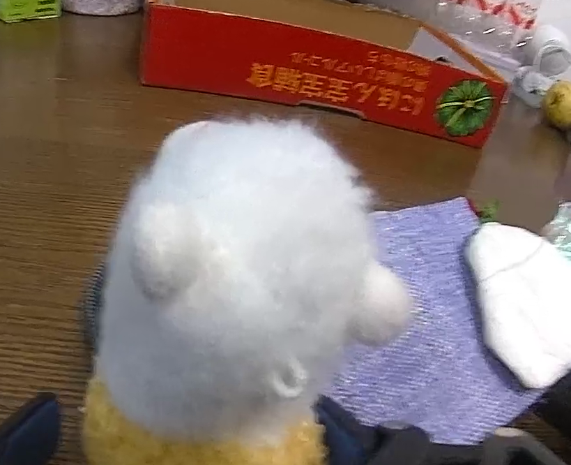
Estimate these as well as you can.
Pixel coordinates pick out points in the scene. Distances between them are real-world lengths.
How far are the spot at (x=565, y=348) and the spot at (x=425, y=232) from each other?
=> 78 mm
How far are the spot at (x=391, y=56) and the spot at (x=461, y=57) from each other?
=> 164 mm
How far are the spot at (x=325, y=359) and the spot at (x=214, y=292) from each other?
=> 25 mm
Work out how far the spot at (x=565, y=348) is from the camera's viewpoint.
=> 188 mm
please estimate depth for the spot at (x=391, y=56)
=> 415 mm
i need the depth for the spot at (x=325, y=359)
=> 92 mm
